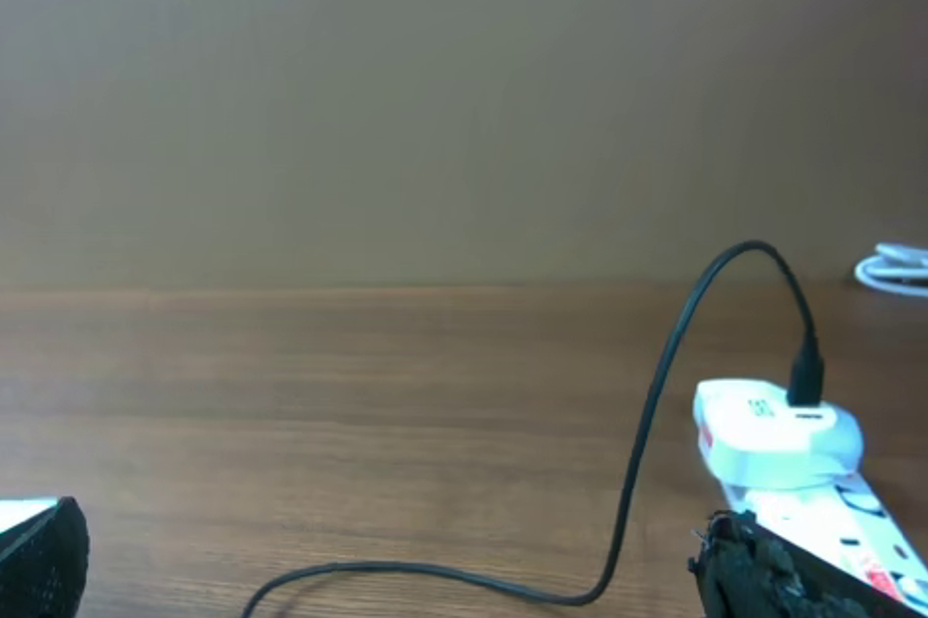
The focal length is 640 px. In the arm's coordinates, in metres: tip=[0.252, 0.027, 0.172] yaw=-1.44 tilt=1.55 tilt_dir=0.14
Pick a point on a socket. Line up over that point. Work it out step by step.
Socket: at (803, 432)
Where the gripper would land: below the image
Offset right in the image: about 0.191 m
Offset up in the image: about 0.185 m
Image right, in the arm's axes = (cos(yaw), sin(yaw)) = (cos(-1.44), sin(-1.44)) = (0.130, -0.991)
Image up, in the arm's axes = (-sin(yaw), cos(yaw)) = (0.991, 0.130)
Move = offset right * image right + offset up * image up = 0.191 * (0.130, -0.991) + 0.185 * (0.991, 0.130) = (0.208, -0.165) m
Target = tip + move = (0.252, 0.027) + (0.208, -0.165) = (0.460, -0.138) m
Distance to move = sqrt(0.208^2 + (-0.165)^2) = 0.265 m
Already lined up (within 0.02 m)? 0.265 >= 0.02, so no
